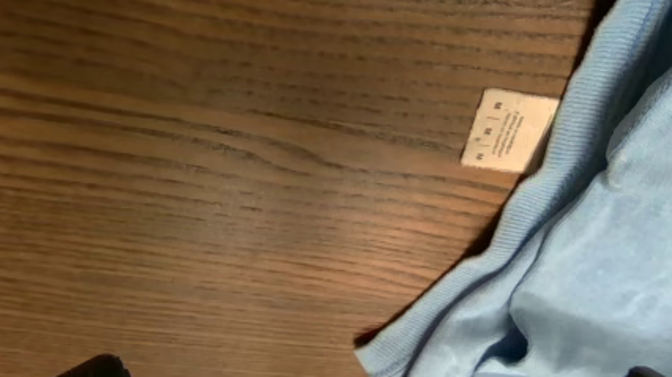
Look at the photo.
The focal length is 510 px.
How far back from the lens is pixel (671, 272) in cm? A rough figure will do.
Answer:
18
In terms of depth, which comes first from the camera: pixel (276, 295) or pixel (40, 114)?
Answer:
pixel (40, 114)
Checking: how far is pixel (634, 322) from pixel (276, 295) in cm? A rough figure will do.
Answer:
15
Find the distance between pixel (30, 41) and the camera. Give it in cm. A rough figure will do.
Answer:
14
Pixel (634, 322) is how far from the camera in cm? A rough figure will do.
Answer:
20
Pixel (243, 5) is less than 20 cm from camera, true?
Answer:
Yes
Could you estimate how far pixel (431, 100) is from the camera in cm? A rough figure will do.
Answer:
15
